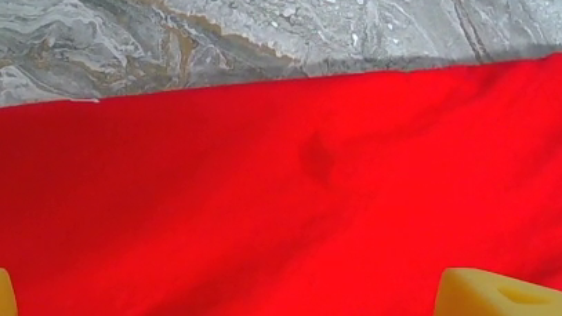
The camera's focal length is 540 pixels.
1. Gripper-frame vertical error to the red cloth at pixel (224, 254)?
Move 0.056 metres down.
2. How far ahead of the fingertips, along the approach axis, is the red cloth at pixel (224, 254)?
0.074 metres from the fingertips.
